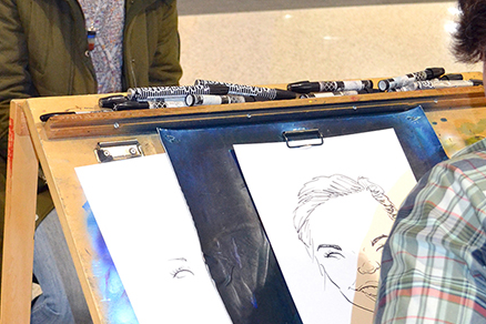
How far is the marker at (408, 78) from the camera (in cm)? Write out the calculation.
Edges: (378, 89), (445, 71)
Actual size across the view: about 12.5 cm
Size in the image = sqrt((445 - 378)^2 + (89 - 71)^2) = 69 px
Focal length: about 950 px
Depth = focal length * actual size / size in the image = 950 * 12.5 / 69 = 172.1 cm
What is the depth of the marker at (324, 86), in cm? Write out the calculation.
Edges: (287, 88), (373, 87)
Actual size across the view: about 14.8 cm
Size in the image = sqrt((373 - 287)^2 + (88 - 87)^2) = 86 px
Depth = focal length * actual size / size in the image = 950 * 14.8 / 86 = 163.5 cm
